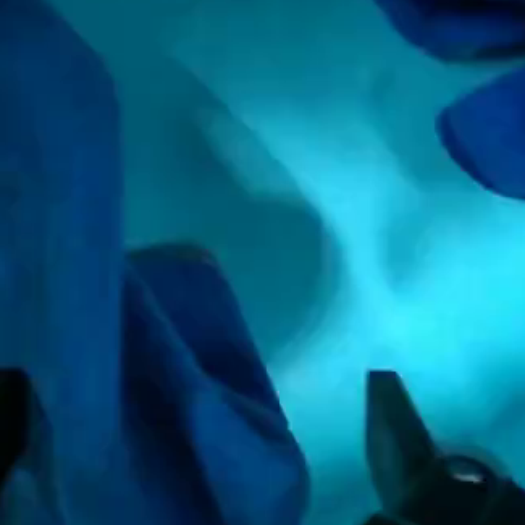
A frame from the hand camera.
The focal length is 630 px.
How far does the blue rag located at (165,454) lie from the point of view of this shot, in centimeters? Use a full sentence.
As far as I can tell, the blue rag located at (165,454) is 12.3 cm from the camera.
What lateral correction lines the TCP up with the blue rag located at (165,454), in centimeters? Use a full sentence.
The lateral offset of the blue rag located at (165,454) from the gripper fingertips is 0.4 cm to the left.
